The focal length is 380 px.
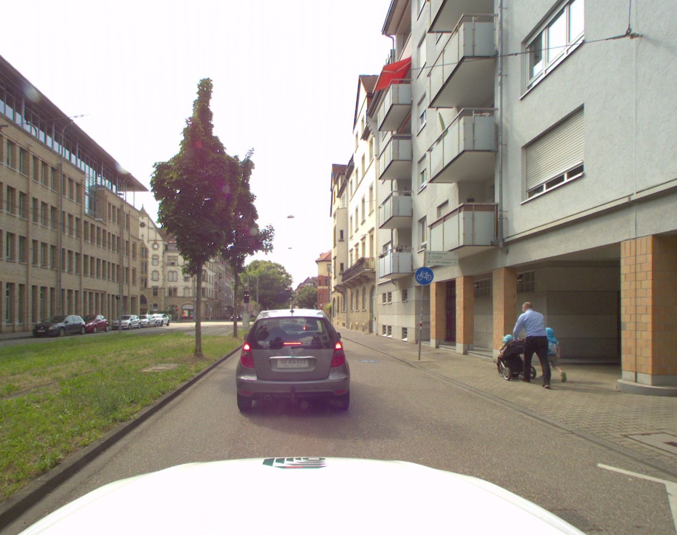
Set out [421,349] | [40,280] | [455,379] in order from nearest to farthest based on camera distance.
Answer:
[455,379] → [421,349] → [40,280]

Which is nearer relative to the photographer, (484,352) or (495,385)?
(495,385)

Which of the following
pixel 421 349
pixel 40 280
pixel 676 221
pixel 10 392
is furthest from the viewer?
pixel 40 280

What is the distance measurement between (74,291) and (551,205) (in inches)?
1482

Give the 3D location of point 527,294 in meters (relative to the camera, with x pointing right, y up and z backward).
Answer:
(5.92, -0.93, -13.14)

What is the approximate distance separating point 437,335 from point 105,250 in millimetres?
36912

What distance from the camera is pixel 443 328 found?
19.6 metres

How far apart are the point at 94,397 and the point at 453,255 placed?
423 inches

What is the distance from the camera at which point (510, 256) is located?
38.5 ft

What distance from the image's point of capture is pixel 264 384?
17.4 feet

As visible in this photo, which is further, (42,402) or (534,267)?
(534,267)

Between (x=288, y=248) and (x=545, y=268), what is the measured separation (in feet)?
115

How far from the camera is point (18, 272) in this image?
83.3 feet

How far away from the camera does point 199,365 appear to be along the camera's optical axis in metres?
9.30

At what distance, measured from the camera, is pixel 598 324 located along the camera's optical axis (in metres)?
12.3

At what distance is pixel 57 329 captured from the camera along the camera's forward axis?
74.8 feet

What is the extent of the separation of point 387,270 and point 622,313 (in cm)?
1302

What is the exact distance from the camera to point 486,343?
50.6 feet

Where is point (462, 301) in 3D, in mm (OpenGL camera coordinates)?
(4374, -1271, -14543)

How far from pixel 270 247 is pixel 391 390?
14.6 meters

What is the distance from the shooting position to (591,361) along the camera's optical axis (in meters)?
11.0

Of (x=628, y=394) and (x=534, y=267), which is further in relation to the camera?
(x=534, y=267)

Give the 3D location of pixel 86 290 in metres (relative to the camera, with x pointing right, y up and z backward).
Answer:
(-24.78, -2.15, -34.66)
